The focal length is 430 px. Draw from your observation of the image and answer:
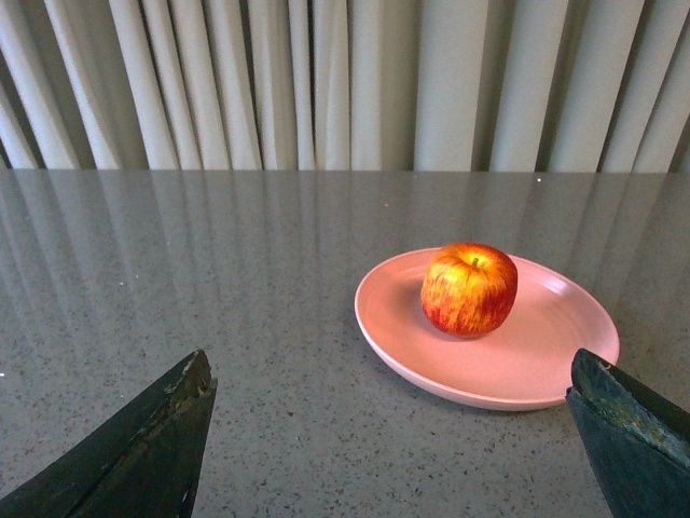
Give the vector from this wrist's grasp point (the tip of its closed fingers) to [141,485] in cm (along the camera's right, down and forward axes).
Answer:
(-4.2, 1.5, -3.1)

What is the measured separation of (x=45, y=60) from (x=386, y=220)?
567 mm

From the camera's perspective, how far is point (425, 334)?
1.125 feet

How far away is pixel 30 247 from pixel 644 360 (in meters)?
0.602

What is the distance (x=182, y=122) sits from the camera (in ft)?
2.216

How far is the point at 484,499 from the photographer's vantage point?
227 mm

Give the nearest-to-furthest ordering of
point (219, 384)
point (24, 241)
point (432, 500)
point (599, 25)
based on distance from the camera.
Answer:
point (432, 500) < point (219, 384) < point (24, 241) < point (599, 25)

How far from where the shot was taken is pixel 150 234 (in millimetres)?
504

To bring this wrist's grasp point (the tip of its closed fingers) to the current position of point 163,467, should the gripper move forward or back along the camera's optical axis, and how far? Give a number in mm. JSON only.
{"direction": "back", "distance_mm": 25}

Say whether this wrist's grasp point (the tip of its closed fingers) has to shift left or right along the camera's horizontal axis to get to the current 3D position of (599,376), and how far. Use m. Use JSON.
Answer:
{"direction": "right", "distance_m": 0.043}

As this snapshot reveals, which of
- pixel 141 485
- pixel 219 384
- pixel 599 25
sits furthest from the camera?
pixel 599 25

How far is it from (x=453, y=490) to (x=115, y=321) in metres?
0.291

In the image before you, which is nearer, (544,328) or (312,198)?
(544,328)

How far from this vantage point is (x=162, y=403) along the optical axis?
7.7 centimetres

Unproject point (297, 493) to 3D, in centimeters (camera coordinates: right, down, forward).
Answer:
(-2.5, 12.2, 22.8)

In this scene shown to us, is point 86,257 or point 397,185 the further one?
point 397,185

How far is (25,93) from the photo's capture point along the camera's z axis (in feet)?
2.115

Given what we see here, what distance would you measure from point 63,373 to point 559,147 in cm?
74.7

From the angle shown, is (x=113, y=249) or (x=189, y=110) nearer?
(x=113, y=249)

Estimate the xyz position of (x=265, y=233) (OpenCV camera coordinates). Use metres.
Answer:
(-0.093, -0.037, 0.510)

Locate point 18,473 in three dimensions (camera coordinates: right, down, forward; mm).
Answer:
(-181, 116, 237)

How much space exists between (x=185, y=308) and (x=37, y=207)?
355mm

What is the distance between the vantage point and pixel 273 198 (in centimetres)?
60.9

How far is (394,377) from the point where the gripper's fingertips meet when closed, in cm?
21.3

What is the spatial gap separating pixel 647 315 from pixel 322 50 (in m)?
0.522

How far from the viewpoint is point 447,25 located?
59.9 cm

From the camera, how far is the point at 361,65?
63.1cm
